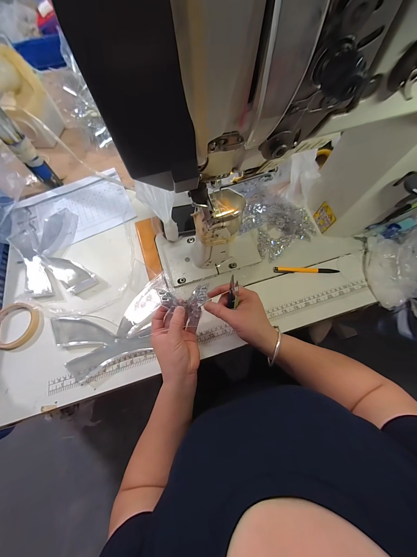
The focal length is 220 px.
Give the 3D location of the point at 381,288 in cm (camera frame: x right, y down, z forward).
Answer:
(34.4, 2.1, 43.4)

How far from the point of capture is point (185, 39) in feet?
0.363

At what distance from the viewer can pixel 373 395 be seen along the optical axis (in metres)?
0.309

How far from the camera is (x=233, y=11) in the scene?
0.358 ft

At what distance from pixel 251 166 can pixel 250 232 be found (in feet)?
0.873

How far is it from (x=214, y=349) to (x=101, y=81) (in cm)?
38.4

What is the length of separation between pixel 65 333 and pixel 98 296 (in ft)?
0.300

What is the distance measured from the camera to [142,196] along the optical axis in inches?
16.83

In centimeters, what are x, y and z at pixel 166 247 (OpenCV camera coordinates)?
(-9.3, -7.0, 48.7)

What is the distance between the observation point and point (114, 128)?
0.146 m

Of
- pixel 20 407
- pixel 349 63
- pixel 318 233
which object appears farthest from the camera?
pixel 318 233

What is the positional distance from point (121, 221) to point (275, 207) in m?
0.379

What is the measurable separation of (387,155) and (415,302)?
0.305 metres

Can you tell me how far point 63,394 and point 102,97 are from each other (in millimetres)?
455

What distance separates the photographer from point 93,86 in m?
0.122

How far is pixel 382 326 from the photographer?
536mm

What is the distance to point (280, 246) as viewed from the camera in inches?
18.69

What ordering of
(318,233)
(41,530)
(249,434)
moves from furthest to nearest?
(41,530) > (318,233) > (249,434)

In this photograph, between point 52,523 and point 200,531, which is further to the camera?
point 52,523

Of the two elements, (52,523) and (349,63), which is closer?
(349,63)

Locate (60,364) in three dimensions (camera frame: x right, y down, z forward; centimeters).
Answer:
(-27.8, 16.2, 41.1)

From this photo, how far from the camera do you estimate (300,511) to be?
0.583 ft
